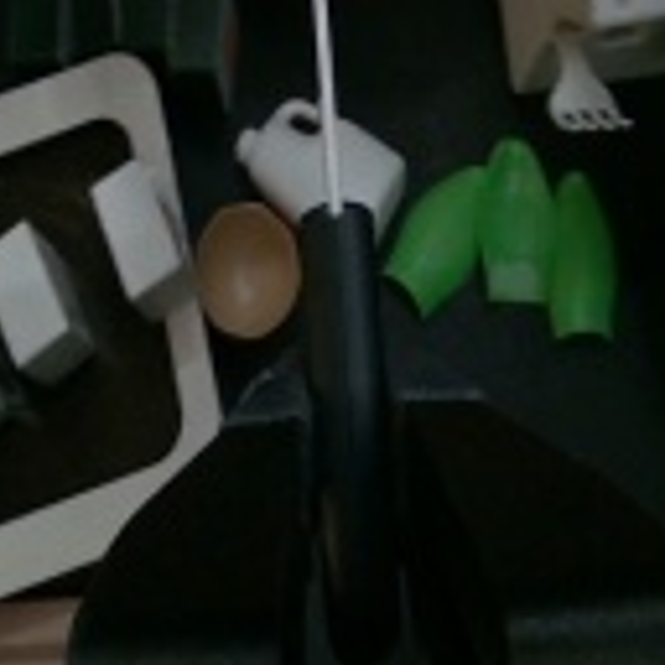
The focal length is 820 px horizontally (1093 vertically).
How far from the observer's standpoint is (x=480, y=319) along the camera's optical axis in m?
0.348

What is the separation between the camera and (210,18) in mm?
326

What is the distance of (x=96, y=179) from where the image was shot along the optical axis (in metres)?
0.321

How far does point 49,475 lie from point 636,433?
23.3cm

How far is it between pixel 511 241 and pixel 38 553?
206mm

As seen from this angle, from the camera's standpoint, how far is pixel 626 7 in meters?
0.261

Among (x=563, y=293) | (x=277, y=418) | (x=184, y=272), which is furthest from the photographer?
(x=563, y=293)

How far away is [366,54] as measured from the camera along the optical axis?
1.196 feet

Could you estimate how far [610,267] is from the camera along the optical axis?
13.57 inches

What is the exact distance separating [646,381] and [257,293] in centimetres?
16.3

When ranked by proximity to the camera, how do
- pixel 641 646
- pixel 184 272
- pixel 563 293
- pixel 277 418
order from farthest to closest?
1. pixel 563 293
2. pixel 184 272
3. pixel 277 418
4. pixel 641 646

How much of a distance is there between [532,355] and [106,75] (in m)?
0.196

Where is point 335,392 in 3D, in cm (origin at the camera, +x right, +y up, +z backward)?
(0.0, -0.6, -11.7)

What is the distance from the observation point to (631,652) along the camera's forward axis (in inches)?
2.88

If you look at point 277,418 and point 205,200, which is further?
point 205,200

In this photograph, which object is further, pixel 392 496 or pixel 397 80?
pixel 397 80

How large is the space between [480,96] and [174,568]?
309 mm

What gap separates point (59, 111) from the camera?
323 millimetres

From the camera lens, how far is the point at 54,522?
11.80 inches

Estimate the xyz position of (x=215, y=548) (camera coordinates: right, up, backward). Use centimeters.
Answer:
(-1.2, -1.6, -8.4)

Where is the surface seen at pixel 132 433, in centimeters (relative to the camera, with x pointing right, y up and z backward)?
(-7.5, -2.9, -30.7)

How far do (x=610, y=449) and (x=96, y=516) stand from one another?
205 millimetres

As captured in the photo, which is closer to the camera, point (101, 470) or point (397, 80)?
point (101, 470)
